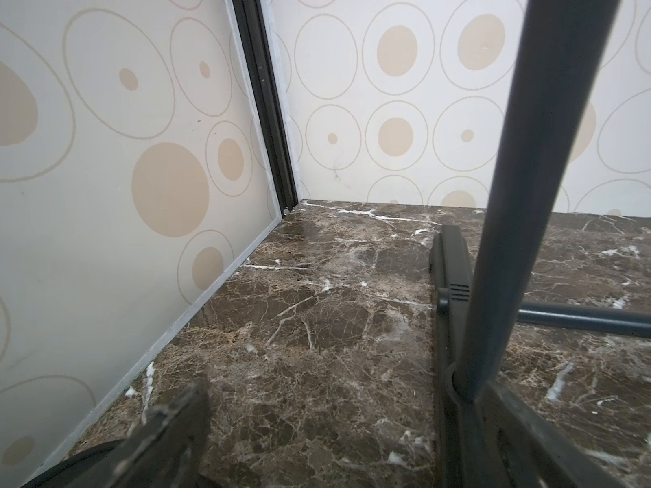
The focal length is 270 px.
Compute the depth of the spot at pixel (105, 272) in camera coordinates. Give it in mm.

284

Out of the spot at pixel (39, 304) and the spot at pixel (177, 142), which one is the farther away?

spot at pixel (177, 142)

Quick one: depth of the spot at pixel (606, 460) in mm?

153

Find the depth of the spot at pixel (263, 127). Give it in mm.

485

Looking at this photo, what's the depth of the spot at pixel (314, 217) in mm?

458

